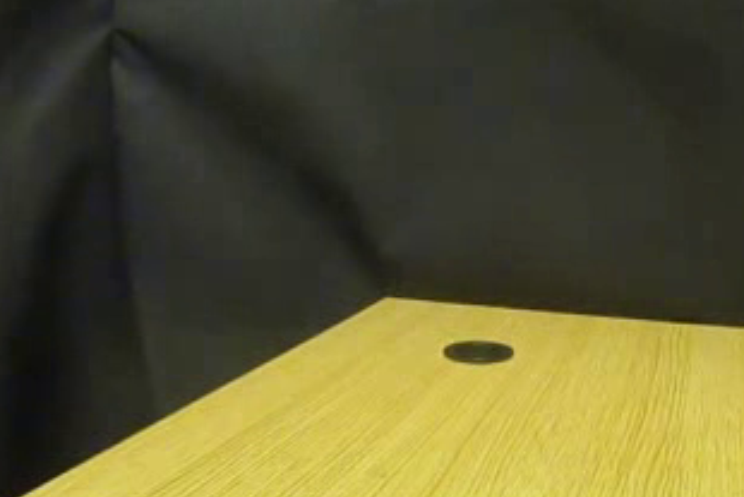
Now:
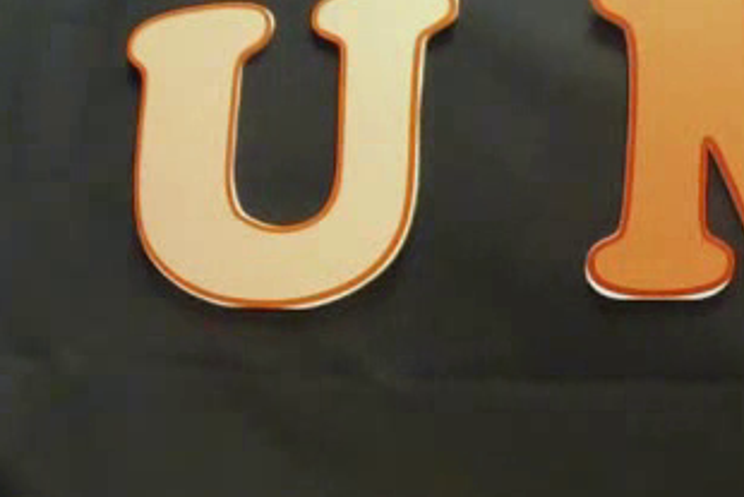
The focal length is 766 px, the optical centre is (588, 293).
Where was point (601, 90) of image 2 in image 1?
out of view
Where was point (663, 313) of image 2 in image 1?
out of view
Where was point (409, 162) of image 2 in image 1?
out of view
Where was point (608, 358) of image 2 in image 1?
out of view
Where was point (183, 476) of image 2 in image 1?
[511, 104]
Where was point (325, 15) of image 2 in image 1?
out of view
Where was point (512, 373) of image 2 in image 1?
out of view
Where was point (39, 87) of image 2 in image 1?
out of view
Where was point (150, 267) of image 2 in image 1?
out of view
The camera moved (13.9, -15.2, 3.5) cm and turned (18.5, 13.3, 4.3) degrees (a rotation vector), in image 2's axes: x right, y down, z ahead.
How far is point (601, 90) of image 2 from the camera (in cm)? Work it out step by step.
Match in image 1: out of view, so can't triangulate
Depth ~ 62.0 cm
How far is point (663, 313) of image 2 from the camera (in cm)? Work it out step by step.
Match in image 1: out of view, so can't triangulate
Depth ~ 62.6 cm
